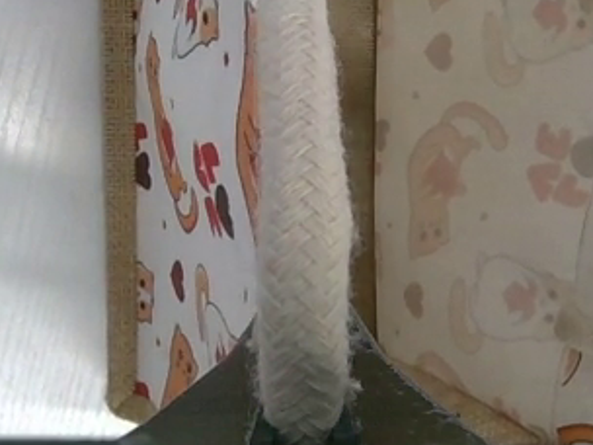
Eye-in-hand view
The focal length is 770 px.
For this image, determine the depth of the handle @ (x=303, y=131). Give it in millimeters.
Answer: 89mm
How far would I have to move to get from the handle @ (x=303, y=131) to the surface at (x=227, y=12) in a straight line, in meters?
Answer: 0.111m
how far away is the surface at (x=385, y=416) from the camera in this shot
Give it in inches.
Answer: 3.5in
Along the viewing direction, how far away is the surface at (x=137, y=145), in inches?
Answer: 11.7in
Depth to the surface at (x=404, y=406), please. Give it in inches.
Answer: 3.6in
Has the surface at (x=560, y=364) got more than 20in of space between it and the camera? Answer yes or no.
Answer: No
